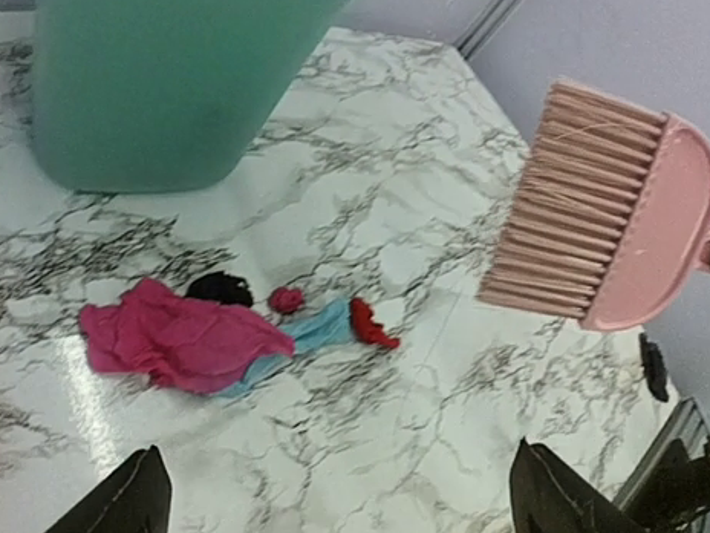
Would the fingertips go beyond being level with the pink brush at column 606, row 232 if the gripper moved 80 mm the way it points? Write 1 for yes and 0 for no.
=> 0
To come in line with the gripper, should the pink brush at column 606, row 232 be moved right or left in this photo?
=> left
